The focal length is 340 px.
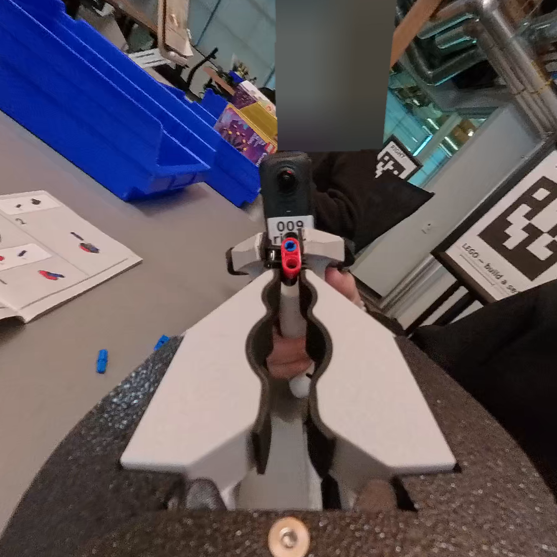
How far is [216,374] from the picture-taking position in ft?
0.271

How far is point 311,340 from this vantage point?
0.344 ft

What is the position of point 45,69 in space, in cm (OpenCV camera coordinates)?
(-22.9, -20.4, 36.8)

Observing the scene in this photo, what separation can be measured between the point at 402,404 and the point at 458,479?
1.8cm

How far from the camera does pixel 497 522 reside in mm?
51

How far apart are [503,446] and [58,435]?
19.5cm

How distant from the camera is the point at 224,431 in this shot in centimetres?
6.8

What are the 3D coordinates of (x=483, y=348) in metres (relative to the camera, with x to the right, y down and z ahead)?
(0.214, 0.074, 0.333)

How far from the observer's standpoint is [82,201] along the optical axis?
0.357 meters

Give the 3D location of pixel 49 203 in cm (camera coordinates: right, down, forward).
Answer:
(-20.2, -6.4, 31.7)

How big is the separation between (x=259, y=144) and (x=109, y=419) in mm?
806

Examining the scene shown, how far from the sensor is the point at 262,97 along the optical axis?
0.771 metres

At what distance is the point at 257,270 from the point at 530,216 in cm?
67.8

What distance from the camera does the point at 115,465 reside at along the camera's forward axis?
0.062 meters

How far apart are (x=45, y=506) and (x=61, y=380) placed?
0.163 metres

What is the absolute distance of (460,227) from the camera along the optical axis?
2.411 feet

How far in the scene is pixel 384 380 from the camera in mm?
79
